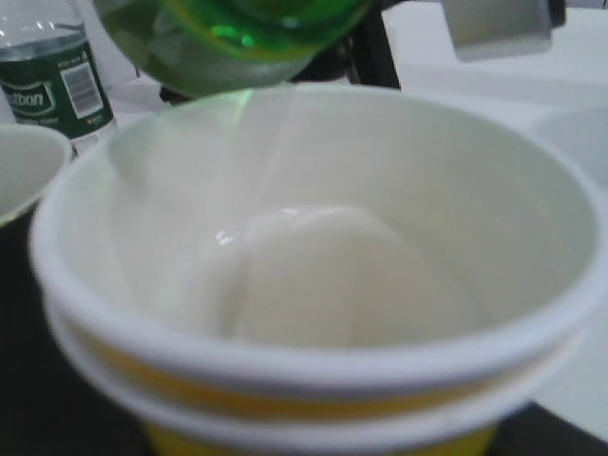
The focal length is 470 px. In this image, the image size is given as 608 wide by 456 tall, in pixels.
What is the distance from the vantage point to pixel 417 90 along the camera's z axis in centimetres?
38.7

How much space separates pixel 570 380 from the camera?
0.16 m

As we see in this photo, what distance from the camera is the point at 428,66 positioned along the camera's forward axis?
1.398ft

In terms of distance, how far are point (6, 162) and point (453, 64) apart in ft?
1.22

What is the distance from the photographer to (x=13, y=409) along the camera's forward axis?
0.13 m

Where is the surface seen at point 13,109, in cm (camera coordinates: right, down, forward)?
(-17.6, -6.3, 28.7)

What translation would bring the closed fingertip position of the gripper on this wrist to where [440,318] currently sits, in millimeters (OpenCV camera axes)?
(20, -18, -42)

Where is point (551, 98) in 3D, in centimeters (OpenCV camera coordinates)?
(18.5, -8.6, 35.3)

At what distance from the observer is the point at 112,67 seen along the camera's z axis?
448 mm

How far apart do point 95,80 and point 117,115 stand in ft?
0.33

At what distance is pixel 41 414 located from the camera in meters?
0.13

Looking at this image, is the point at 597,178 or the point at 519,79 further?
the point at 519,79

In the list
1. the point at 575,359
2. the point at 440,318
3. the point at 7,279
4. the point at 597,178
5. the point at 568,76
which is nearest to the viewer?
the point at 440,318

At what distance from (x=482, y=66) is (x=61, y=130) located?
34.2cm

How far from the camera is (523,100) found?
13.94 inches

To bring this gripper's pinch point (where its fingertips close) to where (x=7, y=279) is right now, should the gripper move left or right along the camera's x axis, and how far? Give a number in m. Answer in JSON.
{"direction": "left", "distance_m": 0.073}

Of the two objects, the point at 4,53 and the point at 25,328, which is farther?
the point at 4,53

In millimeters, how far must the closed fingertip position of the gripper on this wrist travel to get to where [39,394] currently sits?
78

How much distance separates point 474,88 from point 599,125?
0.323 feet

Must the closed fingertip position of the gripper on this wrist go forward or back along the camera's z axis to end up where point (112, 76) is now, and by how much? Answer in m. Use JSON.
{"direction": "forward", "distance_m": 0.330}

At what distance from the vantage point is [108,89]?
1.468 feet

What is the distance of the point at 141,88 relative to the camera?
44.5 centimetres

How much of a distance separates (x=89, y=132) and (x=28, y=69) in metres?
0.05

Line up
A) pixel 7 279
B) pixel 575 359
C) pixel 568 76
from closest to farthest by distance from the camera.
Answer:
pixel 7 279 < pixel 575 359 < pixel 568 76

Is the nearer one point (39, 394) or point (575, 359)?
point (39, 394)

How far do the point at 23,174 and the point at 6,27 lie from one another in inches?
5.96

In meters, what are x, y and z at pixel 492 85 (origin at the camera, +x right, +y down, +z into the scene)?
(0.153, -0.103, 0.381)
